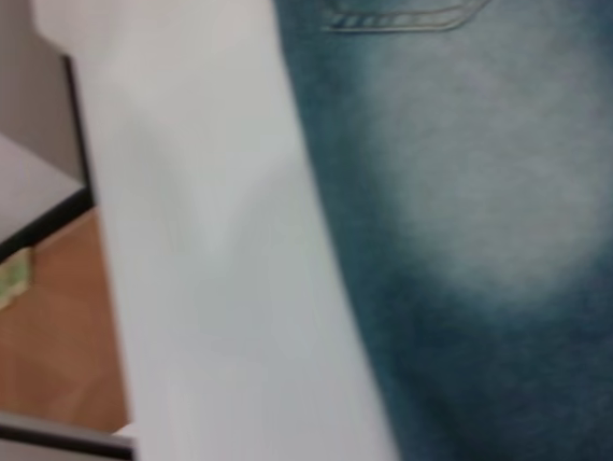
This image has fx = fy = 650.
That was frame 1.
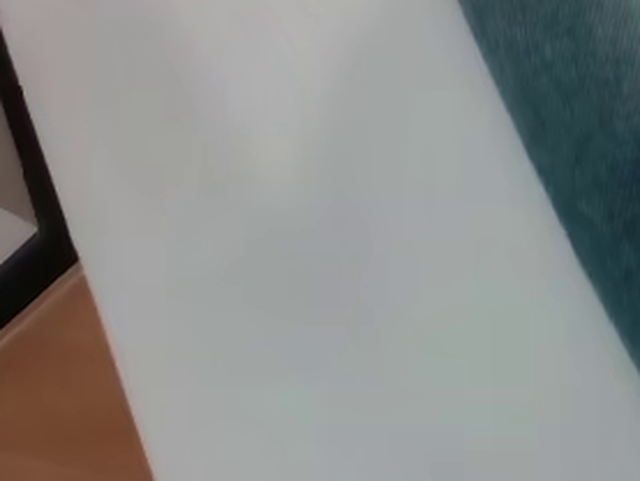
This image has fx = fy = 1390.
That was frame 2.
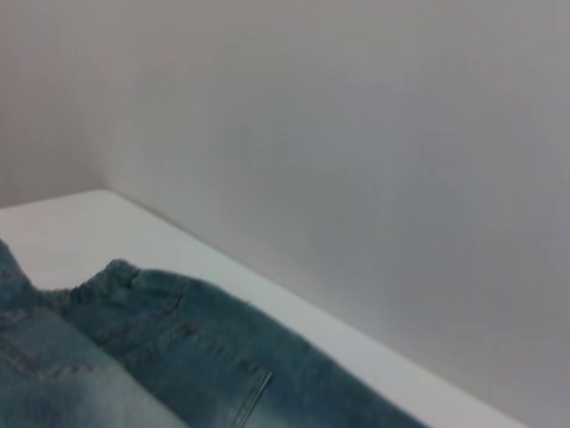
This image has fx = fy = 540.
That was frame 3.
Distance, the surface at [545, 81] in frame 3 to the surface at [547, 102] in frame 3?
0.012 meters
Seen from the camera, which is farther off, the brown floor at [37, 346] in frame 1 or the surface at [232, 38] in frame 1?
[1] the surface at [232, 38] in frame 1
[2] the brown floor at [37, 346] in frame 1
2
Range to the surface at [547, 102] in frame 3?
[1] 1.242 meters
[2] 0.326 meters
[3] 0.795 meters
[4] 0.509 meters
2
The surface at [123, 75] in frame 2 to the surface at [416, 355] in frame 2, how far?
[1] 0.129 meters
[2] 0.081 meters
1
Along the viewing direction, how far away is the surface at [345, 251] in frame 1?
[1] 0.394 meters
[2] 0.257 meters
2
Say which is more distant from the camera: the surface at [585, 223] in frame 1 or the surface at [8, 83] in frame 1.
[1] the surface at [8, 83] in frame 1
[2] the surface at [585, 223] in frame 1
1
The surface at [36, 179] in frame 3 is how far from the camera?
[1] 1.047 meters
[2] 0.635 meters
1
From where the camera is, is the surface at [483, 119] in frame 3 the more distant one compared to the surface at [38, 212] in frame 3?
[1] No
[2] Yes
1
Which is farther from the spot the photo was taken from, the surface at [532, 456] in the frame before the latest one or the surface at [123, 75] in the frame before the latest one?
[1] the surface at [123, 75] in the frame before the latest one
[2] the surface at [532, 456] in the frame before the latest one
1
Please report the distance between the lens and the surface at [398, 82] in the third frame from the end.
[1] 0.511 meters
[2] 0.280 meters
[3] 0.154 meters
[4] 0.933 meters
2
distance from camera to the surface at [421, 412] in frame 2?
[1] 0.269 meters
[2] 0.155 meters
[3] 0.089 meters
1
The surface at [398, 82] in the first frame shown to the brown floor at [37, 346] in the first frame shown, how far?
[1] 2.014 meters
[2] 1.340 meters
2
